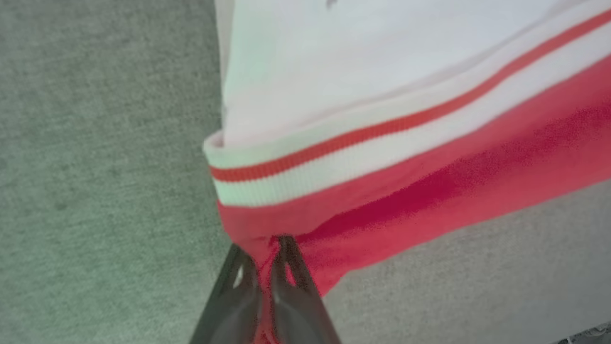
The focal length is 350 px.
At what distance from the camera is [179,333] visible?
0.444ft

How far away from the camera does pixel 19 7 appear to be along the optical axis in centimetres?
8.6

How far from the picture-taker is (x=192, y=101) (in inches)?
4.15

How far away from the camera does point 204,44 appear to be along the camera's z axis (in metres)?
0.101
